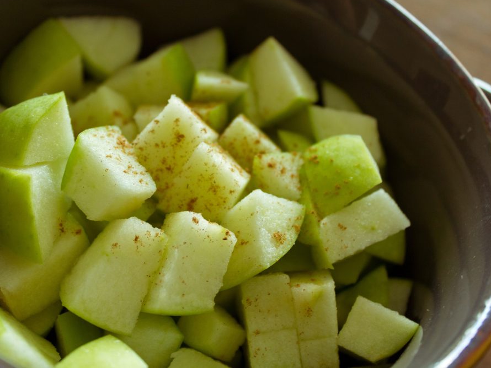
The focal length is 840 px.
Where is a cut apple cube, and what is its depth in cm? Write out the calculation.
Location: (115, 275)
Opposite edges: (86, 320), (148, 224)
Span in pixels = sqrt((148 - 86)^2 + (320 - 224)^2) = 114 px
Actual span ≈ 2.6 cm
Distance = focal length * actual span / span in pixels = 840 * 2.6 / 114 = 19.2 cm
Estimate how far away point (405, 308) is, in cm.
21.8
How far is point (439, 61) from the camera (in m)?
0.219
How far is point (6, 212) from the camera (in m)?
0.188
